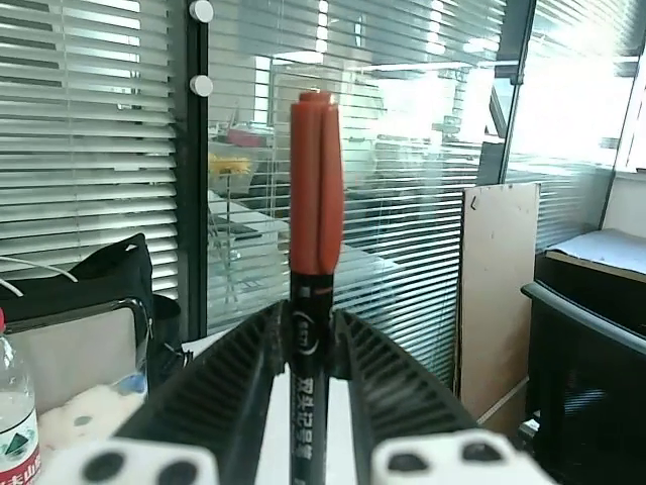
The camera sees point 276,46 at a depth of 81 cm.
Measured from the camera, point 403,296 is 120 cm away.
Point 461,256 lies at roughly 116 cm from the camera.
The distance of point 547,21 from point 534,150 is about 36 cm.
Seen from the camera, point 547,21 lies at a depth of 128 cm.
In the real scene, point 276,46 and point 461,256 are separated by 67 cm, point to point.
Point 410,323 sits 124 cm from the camera.
